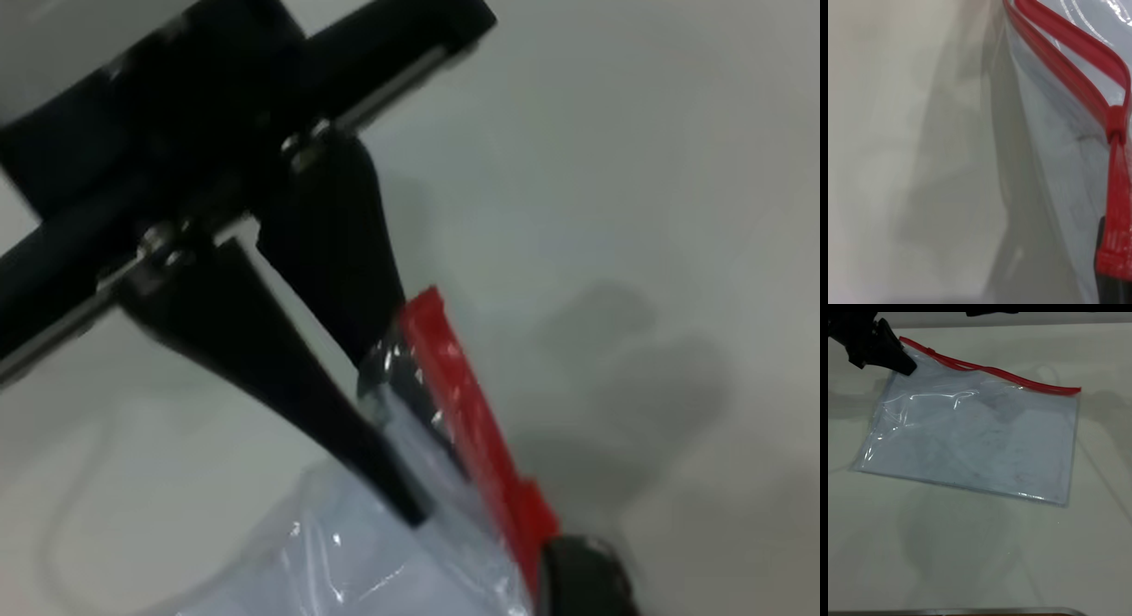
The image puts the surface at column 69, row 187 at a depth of 19.3 centimetres.
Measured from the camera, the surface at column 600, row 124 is 41.2 centimetres away.
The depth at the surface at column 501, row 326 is 37.3 centimetres.
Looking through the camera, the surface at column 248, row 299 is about 19.7 centimetres away.
